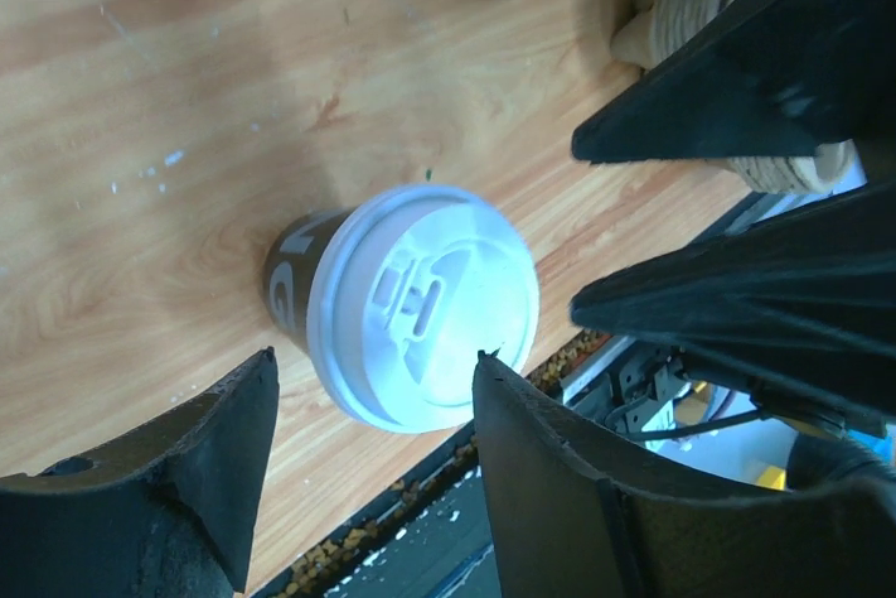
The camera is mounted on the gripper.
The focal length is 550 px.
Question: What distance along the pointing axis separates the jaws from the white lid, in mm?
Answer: 31

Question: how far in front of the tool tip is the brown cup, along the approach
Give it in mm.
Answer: 72

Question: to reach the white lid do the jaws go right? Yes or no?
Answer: Yes

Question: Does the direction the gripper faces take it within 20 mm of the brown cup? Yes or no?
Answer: No

